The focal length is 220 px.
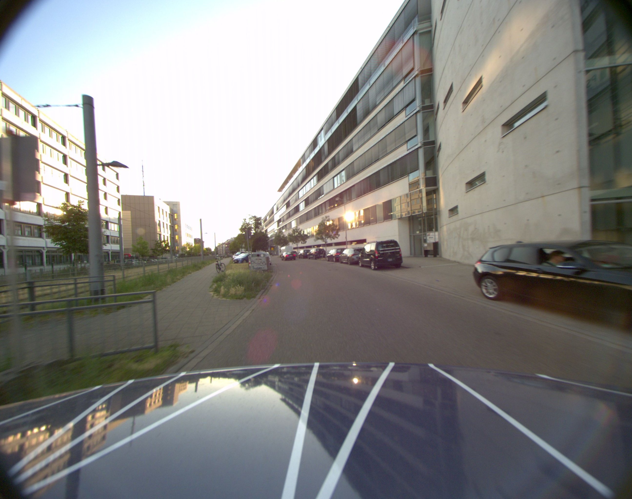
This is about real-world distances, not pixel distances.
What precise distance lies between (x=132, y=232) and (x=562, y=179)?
89.7 metres

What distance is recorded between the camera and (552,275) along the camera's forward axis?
4.43m

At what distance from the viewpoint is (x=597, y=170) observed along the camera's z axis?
8.49 metres

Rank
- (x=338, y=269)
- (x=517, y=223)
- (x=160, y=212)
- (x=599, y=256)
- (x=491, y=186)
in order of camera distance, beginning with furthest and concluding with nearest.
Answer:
(x=160, y=212), (x=338, y=269), (x=491, y=186), (x=517, y=223), (x=599, y=256)

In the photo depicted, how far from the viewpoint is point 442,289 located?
7.81m

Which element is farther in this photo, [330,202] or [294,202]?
[294,202]

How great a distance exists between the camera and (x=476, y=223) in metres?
11.8

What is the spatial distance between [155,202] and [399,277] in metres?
84.0

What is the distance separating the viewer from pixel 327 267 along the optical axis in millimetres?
19638

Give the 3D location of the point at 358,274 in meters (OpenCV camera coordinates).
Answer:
(2.49, 1.36, 13.44)

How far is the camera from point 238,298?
26.4ft

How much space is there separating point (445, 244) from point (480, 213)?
6706 millimetres

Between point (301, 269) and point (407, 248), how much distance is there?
1166cm

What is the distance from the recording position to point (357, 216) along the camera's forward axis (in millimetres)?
30152

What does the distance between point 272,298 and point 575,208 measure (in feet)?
32.6

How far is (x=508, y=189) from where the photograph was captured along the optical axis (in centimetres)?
918

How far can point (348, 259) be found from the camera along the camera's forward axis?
19.2 meters

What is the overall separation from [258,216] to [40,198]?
32270 millimetres

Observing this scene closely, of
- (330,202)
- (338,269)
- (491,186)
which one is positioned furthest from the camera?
(330,202)

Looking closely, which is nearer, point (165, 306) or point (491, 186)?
point (165, 306)

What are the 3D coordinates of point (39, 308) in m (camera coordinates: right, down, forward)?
(-7.72, 1.57, 6.17)

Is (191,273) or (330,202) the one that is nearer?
(191,273)

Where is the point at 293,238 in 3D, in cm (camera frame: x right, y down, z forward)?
(-463, -266, 4286)
